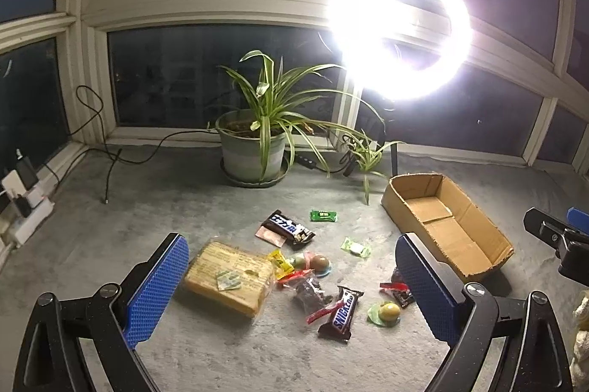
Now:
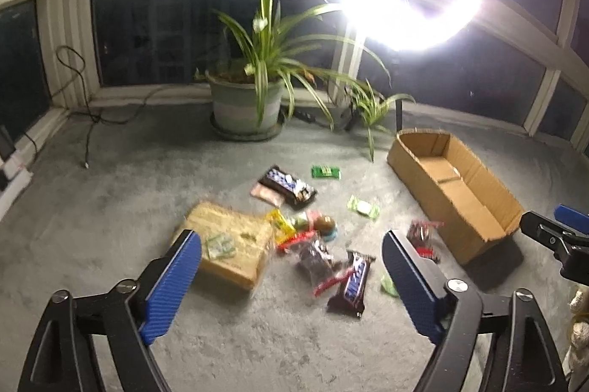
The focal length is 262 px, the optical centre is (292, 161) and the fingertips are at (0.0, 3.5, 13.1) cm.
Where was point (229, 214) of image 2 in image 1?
[236, 253]
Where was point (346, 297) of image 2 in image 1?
[335, 325]
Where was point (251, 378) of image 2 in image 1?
[251, 390]
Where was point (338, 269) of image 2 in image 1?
[329, 302]
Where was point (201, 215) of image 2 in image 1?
[212, 254]
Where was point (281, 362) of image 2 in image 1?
[277, 378]
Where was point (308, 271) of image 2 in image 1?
[302, 303]
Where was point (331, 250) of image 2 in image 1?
[323, 285]
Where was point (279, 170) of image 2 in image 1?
[280, 215]
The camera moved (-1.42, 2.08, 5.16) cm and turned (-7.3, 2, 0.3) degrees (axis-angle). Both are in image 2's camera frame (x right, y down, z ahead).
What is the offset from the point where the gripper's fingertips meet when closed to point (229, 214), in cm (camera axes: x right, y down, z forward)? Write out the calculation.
Same point in image 1: (236, 253)
Lens distortion: small
With the camera's turn undone = (236, 253) rotated by (7.3, -2, -0.3) degrees = (229, 218)
Disparity in y = 218 - 214 = 4 px, too small to triangulate
Depth by eye ≈ 30.5 cm
Right of the camera ≈ -7.6 cm
Down from the camera ≈ 6.4 cm
From the fingertips = (right, down, depth) - fingertips = (-7.6, 6.4, 30.5) - (0.0, 3.5, 13.1) = (-7.6, 2.9, 17.4) cm
Would closing now pinch that exact spot? no
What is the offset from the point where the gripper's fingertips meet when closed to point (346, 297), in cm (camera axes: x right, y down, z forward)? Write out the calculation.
Same point in image 1: (335, 325)
Lens distortion: large, but it has little effect on this depth
With the camera's turn undone = (335, 325) rotated by (7.3, -2, -0.3) degrees = (324, 281)
Disparity in x = 324 - 346 = -22 px
Pixels from centre = 324 - 292 = 32 px
Depth = (focal length * move right - pixels from centre * move ahead) / disparity = (262 * (-1.42) - 32 * 5.16) / (-22) = (-372.04 - 165.12) / (-22) = -537.16 / (-22) = 24.4 cm
Right of the camera ≈ 5.7 cm
Down from the camera ≈ 14.3 cm
From the fingertips = (right, down, depth) - fingertips = (5.7, 14.3, 24.4) - (0.0, 3.5, 13.1) = (5.7, 10.8, 11.3) cm
Would closing now pinch that exact spot? no
